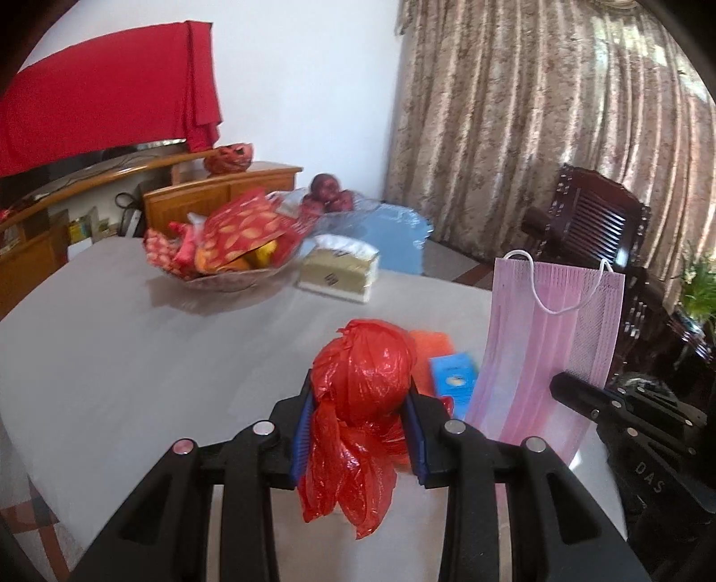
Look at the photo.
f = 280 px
1. Locate a grey table and estimate the distance from the camera (millimeters). Format: JSON
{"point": [134, 358], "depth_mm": 272}
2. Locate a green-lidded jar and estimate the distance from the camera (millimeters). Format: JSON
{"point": null, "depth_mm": null}
3. At which pixel can you see a tissue box, and how far away, in millimeters? Format: JSON
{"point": [340, 269], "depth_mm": 421}
4. Give the pixel coordinates of a crumpled red plastic bag. Format: JSON
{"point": [365, 385]}
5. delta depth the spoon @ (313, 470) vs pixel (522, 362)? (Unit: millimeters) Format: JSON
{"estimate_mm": null}
